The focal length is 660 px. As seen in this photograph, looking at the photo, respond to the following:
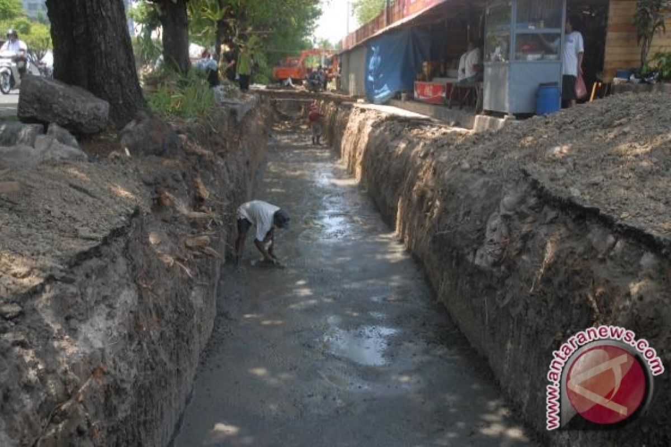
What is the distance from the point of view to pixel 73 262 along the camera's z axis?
12.0 ft

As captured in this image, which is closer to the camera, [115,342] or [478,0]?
[115,342]

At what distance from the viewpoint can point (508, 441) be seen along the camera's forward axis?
15.9 feet

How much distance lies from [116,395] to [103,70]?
215 inches

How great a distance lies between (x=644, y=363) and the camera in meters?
3.26

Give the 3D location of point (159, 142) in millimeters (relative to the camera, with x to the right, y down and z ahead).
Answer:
(-1918, -885, 7156)

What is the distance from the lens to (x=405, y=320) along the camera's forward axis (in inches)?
291

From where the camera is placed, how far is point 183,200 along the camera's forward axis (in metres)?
6.70

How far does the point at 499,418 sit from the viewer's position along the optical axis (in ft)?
17.1

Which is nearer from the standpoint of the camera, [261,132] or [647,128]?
[647,128]

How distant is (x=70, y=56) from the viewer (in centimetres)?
792

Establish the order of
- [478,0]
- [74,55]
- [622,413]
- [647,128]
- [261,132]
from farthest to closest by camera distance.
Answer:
[261,132] → [478,0] → [74,55] → [647,128] → [622,413]

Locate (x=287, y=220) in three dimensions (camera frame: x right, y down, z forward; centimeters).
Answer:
(-66, -4, 903)

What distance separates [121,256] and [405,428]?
253cm

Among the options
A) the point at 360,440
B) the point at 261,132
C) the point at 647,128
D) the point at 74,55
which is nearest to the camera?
the point at 360,440

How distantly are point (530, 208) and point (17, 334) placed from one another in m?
4.23

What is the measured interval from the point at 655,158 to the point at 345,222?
738 cm

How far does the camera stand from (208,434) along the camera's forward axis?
496cm

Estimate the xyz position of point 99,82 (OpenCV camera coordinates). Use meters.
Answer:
(-2.85, -1.70, 7.94)

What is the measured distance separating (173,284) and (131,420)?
65.2 inches

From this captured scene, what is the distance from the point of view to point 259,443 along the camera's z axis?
192 inches

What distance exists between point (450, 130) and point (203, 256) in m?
6.97

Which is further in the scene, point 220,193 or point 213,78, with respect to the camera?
point 213,78
